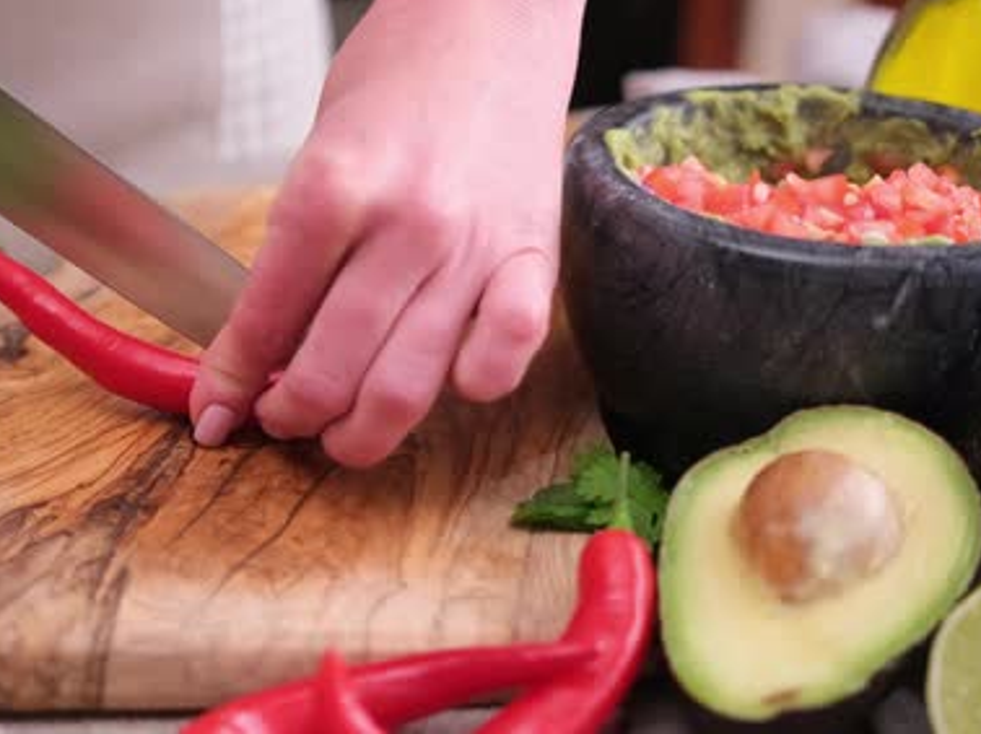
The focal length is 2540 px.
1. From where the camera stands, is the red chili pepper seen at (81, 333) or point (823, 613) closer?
point (823, 613)
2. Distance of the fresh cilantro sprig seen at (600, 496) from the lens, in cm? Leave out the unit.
62.6
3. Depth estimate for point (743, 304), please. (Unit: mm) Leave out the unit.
619
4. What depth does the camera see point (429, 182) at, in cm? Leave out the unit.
61.2
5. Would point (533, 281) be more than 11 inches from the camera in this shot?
yes
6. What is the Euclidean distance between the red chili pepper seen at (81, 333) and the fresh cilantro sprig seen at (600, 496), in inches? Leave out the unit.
6.2
